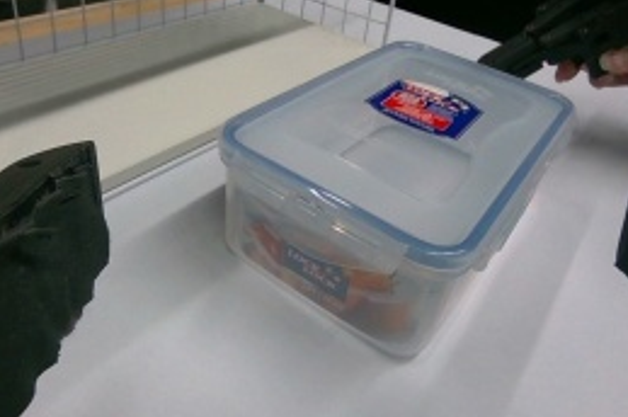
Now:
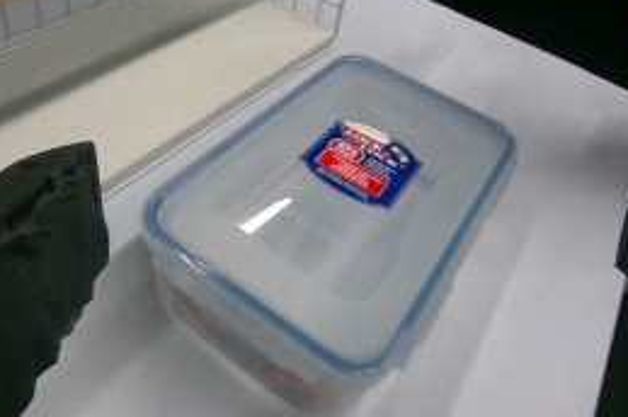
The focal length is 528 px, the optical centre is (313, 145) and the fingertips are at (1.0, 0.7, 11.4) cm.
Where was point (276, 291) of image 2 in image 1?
[353, 190]
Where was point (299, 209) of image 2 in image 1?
[368, 135]
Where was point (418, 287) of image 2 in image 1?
[493, 197]
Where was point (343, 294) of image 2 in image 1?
[419, 197]
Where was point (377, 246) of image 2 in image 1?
[447, 164]
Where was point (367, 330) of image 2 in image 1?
[447, 224]
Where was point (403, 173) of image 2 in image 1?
[466, 116]
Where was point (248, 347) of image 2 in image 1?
[323, 260]
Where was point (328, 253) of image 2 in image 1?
[400, 167]
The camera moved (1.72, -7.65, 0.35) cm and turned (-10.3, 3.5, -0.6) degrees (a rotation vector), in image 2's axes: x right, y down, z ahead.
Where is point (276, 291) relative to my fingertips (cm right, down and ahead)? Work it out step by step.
Same point in image 1: (353, 190)
Lens distortion: small
Without the rotation = (353, 190) rotated by (10.3, -3.5, 0.6) degrees = (321, 95)
Shift in y = 95 - 291 = -196 px
Pixels from centre = 95 - 145 = -50 px
Depth = (focal length · move down - pixels from centre · move ahead) / shift = (528 · (-7.65) - (-50) · 0.35) / (-196) = (-4039.2 - (-17.5)) / (-196) = -4021.7 / (-196) = 20.5 cm
Right of the camera = (x - centre x) · depth / focal length = (276 - 313) · 20.5 / 528 = -1.4 cm
Down from the camera = (y - centre y) · depth / focal length = (291 - 145) · 20.5 / 528 = 5.7 cm
From the fingertips = (right, down, depth) - fingertips = (-1.4, 5.7, 20.5) - (1.0, 0.7, 11.4) = (-2.4, 5.0, 9.1) cm
Between the fingers? no
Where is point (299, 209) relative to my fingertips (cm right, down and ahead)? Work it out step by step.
Same point in image 1: (368, 135)
Lens distortion: small
Without the rotation = (368, 135) rotated by (10.3, -3.5, 0.6) degrees = (337, 39)
Shift in y = 39 - 209 = -170 px
Pixels from centre = 39 - 145 = -106 px
Depth = (focal length · move down - pixels from centre · move ahead) / shift = (528 · (-7.65) - (-106) · 0.35) / (-170) = (-4039.2 - (-37.1)) / (-170) = -4002.1 / (-170) = 23.5 cm
Right of the camera = (x - centre x) · depth / focal length = (299 - 313) · 23.5 / 528 = -0.6 cm
Down from the camera = (y - centre y) · depth / focal length = (209 - 145) · 23.5 / 528 = 2.8 cm
From the fingertips = (right, down, depth) - fingertips = (-0.6, 2.8, 23.5) - (1.0, 0.7, 11.4) = (-1.6, 2.1, 12.1) cm
Between the fingers? no
